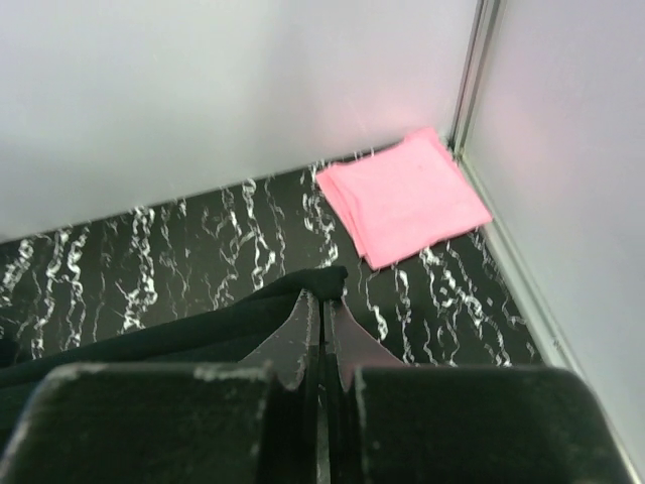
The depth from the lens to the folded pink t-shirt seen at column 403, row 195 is 70cm.
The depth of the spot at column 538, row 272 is 61cm.
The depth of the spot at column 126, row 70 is 54cm.
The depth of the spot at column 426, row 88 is 68cm.
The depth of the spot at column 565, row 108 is 47cm.
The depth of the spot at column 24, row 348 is 66cm.
